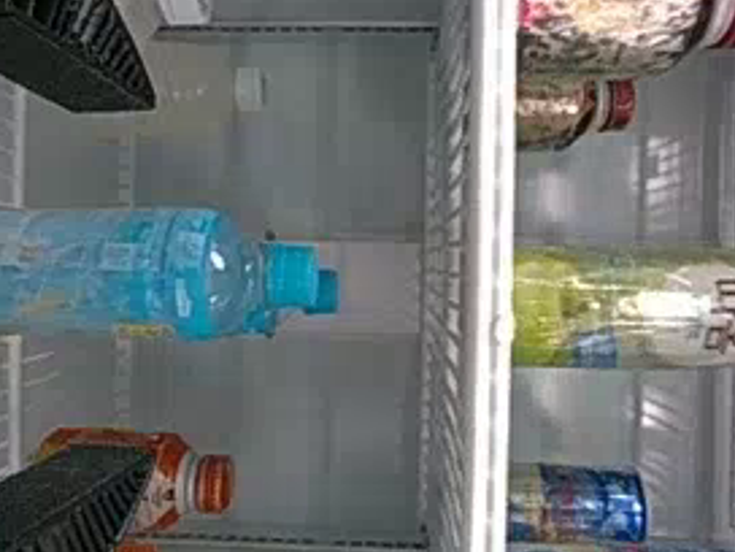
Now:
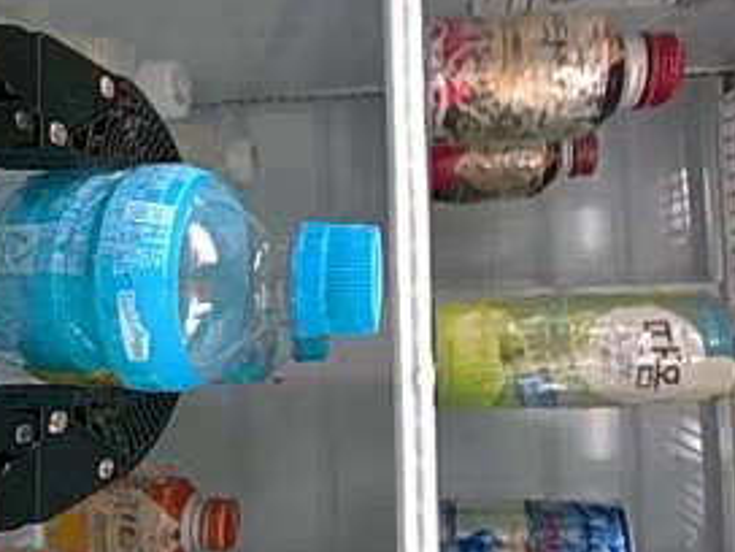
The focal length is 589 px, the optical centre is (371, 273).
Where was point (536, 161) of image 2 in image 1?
[573, 108]
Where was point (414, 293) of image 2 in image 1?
[497, 235]
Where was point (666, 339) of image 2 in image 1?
out of view
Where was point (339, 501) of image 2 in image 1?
[330, 461]
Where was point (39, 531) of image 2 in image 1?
hidden
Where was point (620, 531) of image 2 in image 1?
[636, 498]
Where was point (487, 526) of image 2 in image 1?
hidden
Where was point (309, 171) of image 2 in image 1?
[311, 112]
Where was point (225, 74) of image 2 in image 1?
out of view
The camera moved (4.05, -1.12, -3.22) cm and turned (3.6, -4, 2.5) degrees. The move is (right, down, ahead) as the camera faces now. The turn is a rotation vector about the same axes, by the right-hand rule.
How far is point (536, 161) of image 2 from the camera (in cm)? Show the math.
Match in image 1: (573, 108)
Lens distortion: small
Without the rotation = (573, 108) rotated by (-3.6, 4, -2.5) degrees = (610, 134)
Shift in x = 610 − 536 = 74 px
Pixels from centre = 610 − 371 = 239 px
Depth = (focal length × move right − pixels from centre × move ahead) ÷ shift = (589 × 4.05 − 239 × (-3.22)) ÷ 74 = (2385.45 − (-769.58)) ÷ 74 = 3155.03 ÷ 74 = 42.6 cm
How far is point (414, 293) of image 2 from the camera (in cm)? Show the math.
Match in image 1: (497, 235)
Lens distortion: small
Without the rotation = (497, 235) rotated by (-3.6, 4, -2.5) degrees = (539, 265)
Shift in x = 539 − 414 = 125 px
Pixels from centre = 539 − 371 = 168 px
Depth = (focal length × move right − pixels from centre × move ahead) ÷ shift = (589 × 4.05 − 168 × (-3.22)) ÷ 125 = (2385.45 − (-540.96)) ÷ 125 = 2926.41 ÷ 125 = 23.4 cm
